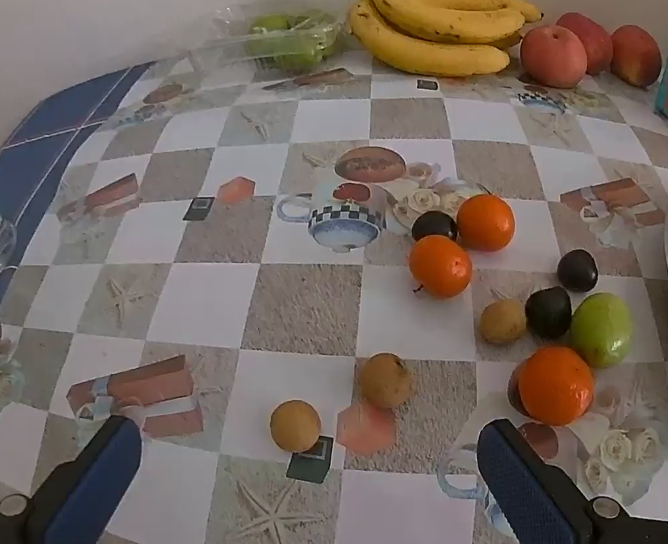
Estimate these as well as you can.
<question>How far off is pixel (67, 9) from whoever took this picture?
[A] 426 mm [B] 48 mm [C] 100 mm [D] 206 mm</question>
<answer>[A]</answer>
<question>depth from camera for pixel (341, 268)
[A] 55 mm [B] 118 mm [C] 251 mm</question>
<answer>[C]</answer>
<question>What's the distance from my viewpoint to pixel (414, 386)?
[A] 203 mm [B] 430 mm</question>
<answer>[A]</answer>
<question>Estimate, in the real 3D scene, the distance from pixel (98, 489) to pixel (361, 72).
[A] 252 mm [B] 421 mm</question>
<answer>[B]</answer>
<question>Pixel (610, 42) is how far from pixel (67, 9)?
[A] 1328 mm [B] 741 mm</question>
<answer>[B]</answer>
